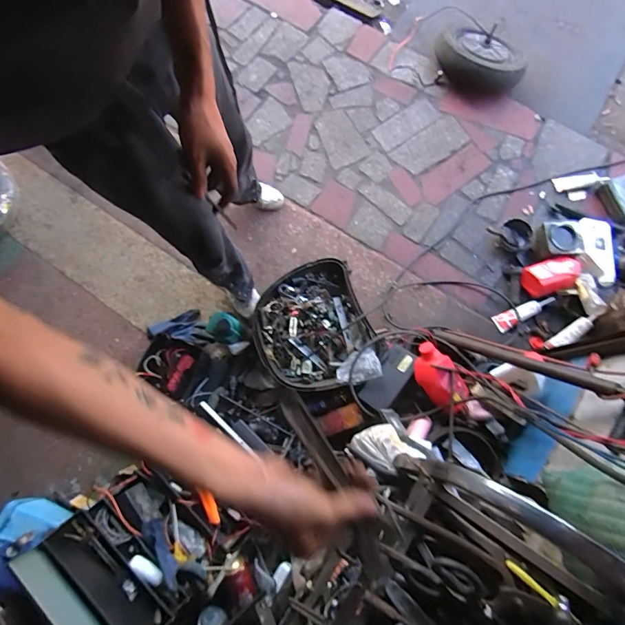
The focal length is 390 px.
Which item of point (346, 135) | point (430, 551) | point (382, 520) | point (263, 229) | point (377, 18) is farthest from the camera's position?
point (377, 18)

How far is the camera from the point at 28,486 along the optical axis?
1.221 meters

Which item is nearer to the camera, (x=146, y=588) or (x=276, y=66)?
(x=146, y=588)

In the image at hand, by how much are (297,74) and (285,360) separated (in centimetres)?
131.3

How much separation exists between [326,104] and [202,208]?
1194 millimetres

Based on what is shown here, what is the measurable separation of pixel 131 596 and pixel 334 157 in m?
1.587

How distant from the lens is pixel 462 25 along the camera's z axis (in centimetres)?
189.1

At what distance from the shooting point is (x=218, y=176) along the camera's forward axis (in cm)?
52.4

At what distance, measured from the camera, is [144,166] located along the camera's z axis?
2.103 feet

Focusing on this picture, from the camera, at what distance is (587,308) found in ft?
4.367

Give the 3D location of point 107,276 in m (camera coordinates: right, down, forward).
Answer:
(-0.745, -0.131, 1.414)

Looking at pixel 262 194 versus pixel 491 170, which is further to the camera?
pixel 491 170

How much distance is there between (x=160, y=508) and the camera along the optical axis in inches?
44.64

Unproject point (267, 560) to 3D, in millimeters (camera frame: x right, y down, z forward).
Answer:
(-134, 739, 1157)

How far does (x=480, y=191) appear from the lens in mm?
1619

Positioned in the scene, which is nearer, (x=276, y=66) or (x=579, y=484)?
(x=579, y=484)

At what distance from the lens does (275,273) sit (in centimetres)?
144.3

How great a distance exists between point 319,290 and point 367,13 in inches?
68.27

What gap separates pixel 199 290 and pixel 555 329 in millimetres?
1273

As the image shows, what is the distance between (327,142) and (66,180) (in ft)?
3.379

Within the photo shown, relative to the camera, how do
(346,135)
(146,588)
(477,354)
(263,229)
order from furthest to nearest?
(346,135), (263,229), (477,354), (146,588)

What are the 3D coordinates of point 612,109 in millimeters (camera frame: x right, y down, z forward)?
(1611, -1089, 2089)

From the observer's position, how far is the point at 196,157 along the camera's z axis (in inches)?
19.07
